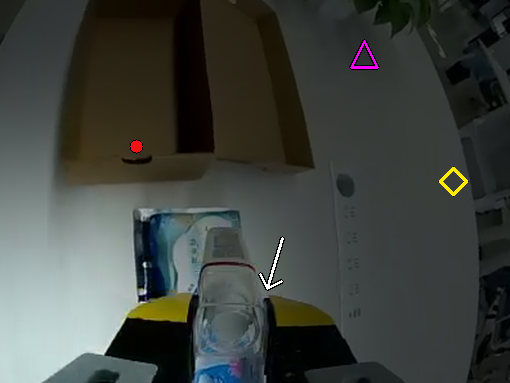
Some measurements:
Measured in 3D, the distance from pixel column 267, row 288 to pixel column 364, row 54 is 563 millimetres.
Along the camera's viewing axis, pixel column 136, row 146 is 311 millimetres out.
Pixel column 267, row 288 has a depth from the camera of 343 millimetres.
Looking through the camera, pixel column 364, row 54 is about 564 millimetres away.
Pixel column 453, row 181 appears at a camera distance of 626 millimetres.
